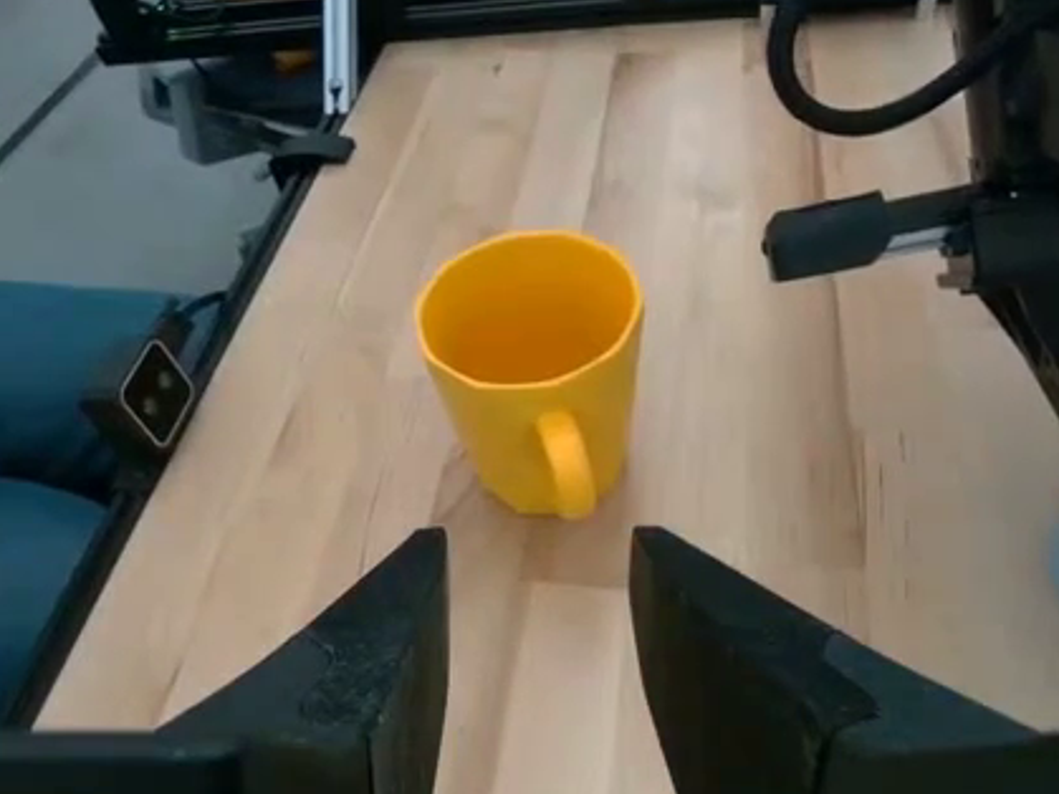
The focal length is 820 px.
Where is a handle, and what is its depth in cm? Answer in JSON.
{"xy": [559, 428], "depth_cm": 29.7}
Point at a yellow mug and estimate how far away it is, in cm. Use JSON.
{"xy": [532, 302], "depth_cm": 36.1}
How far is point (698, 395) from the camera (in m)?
0.401
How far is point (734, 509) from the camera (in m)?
0.358
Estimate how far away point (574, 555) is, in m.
0.357
